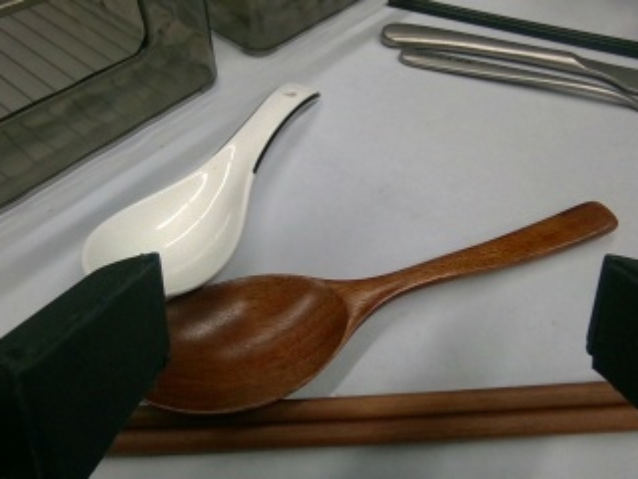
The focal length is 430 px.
1. What's the depth of pixel (140, 164) in this frame? (in cm) Round it.
18 cm.
2. What's the depth of pixel (367, 234) in this frame? (in cm) Round it.
17 cm.
3. What's the depth of the white ceramic spoon at pixel (186, 204) in this frame? (in cm) Round it.
16 cm.
4. What's the depth of the brown wooden spoon at pixel (256, 334) in this frame? (in cm) Round it.
13 cm.
5. What's the depth of pixel (284, 282) in this frame? (in cm) Round it.
14 cm.
6. What's the depth of pixel (162, 456) in this frame? (in cm) Round it.
12 cm.
7. Looking at this photo, is pixel (435, 220) or pixel (286, 328) farther from where the picture was taken?
Pixel (435, 220).
8. Give an estimate of the distance between the brown wooden spoon at pixel (256, 334) and the white ceramic spoon at pixel (186, 204). (in cm) Round it.
6 cm.
